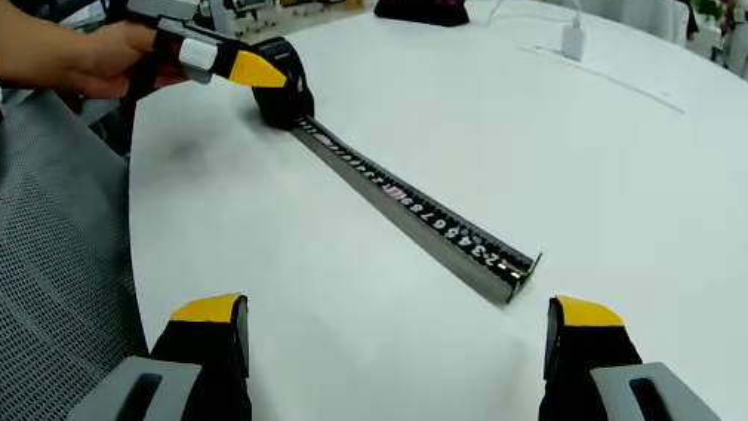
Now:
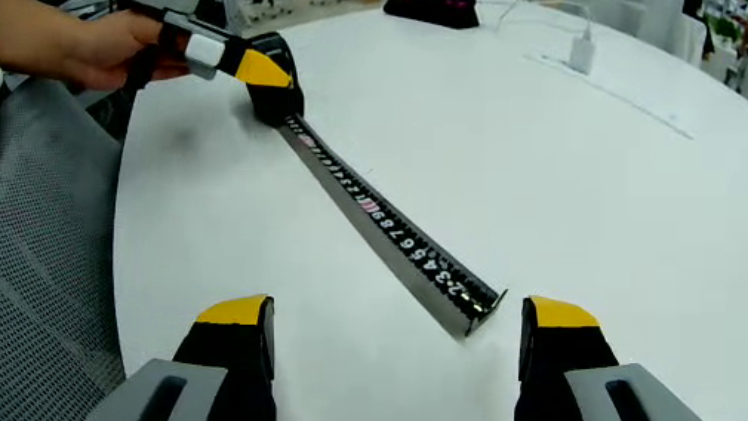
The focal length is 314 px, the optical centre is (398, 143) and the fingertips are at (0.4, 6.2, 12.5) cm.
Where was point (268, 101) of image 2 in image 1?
[274, 104]
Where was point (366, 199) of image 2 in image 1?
[392, 188]
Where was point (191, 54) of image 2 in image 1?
[185, 58]
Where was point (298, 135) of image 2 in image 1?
[313, 135]
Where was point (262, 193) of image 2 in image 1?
[277, 196]
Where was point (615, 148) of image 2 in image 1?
[615, 127]
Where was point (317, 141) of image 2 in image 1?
[333, 139]
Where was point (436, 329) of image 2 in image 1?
[469, 308]
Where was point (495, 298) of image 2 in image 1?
[530, 264]
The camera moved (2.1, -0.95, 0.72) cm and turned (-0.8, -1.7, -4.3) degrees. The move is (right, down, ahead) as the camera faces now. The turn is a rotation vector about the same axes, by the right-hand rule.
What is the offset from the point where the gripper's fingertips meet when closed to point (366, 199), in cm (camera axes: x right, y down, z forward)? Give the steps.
In image 1: (392, 188)
Lens distortion: small
Without the rotation = (392, 188) rotated by (0.8, 1.7, 4.3) degrees = (398, 183)
Disparity in x = 398 - 366 = 32 px
Pixels from centre = 398 - 398 = 0 px
Depth = (focal length · move right - pixels from centre · move ahead) / disparity = (314 · 2.1 - 0 · 0.72) / 32 = (659.4 - 0) / 32 = 659.4 / 32 = 20.6 cm
Right of the camera = (x - centre x) · depth / focal length = (366 - 398) · 20.6 / 314 = -2.1 cm
Down from the camera = (y - centre y) · depth / focal length = (199 - 143) · 20.6 / 314 = 3.7 cm
Offset = (right, down, depth) - fingertips = (-2.1, 3.7, 20.6) - (0.4, 6.2, 12.5) = (-2.5, -2.5, 8.1) cm
Between the fingers? no
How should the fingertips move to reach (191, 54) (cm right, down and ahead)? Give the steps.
In image 1: (185, 58)
Lens distortion: too large to triangulate
Depth by eye ≈ 21.6 cm
Right of the camera ≈ -17.5 cm
Down from the camera ≈ -7.6 cm
Offset = (right, down, depth) - fingertips = (-17.5, -7.6, 21.6) - (0.4, 6.2, 12.5) = (-17.9, -13.8, 9.1) cm
Between the fingers? no
